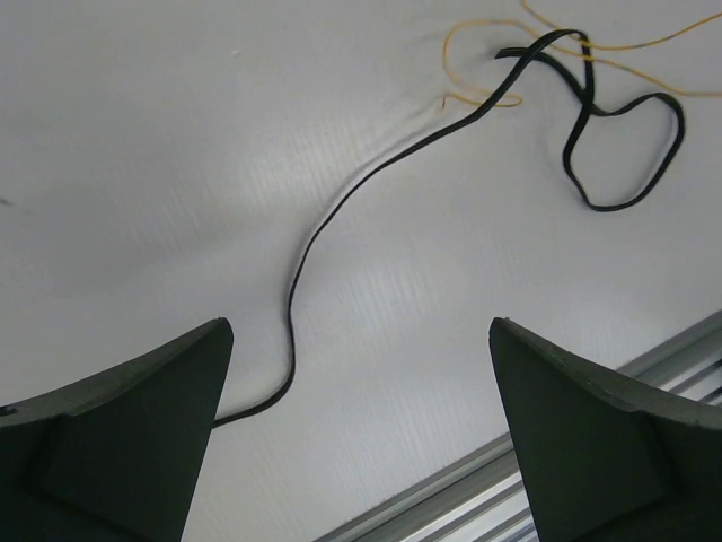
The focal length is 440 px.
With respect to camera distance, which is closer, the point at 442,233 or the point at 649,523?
the point at 649,523

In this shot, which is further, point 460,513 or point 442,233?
point 460,513

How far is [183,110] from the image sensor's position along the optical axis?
0.748ft

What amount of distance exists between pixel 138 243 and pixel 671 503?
0.796 ft

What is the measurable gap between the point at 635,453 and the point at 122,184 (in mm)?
241

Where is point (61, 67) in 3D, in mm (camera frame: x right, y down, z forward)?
(-144, -100, 208)

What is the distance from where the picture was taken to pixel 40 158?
21.3 cm

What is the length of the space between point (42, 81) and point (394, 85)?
179 mm

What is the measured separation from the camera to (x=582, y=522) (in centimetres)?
8.8

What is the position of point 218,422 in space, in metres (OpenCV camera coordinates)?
(-0.088, 0.087, 0.266)

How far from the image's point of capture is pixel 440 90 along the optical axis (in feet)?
0.887

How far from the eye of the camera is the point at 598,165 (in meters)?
0.320

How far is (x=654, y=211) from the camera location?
13.68 inches

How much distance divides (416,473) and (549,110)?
0.896 feet

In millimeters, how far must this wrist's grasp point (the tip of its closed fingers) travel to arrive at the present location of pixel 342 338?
136

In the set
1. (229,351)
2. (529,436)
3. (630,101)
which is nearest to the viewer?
(529,436)

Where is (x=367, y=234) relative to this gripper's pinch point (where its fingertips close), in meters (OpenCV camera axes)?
(0.004, -0.044, 0.124)

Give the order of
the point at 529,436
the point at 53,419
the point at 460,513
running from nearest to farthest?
the point at 53,419
the point at 529,436
the point at 460,513

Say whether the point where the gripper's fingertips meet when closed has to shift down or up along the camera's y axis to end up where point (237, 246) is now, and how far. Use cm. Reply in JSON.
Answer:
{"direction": "up", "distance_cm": 3.5}

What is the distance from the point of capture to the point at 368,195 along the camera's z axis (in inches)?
10.60

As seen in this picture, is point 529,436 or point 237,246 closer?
point 529,436

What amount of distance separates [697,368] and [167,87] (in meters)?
0.484

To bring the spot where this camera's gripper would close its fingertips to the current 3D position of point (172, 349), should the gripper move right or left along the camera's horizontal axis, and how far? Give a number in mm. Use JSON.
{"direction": "left", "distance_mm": 47}

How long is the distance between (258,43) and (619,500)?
24.7 cm

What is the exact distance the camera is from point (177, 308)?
0.810 feet

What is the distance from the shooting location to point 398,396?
30.6 centimetres

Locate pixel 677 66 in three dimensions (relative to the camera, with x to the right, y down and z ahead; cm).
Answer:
(23.3, -15.7, 32.4)
